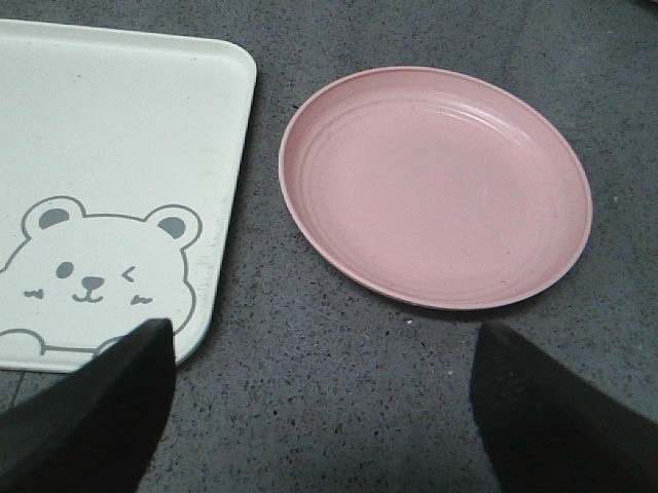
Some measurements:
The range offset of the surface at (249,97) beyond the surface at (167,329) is 26 cm.
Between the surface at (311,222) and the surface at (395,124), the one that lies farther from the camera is the surface at (395,124).
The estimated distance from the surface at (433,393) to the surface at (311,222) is 12 cm.
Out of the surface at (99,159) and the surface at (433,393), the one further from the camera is the surface at (99,159).
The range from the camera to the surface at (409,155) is 36 cm.
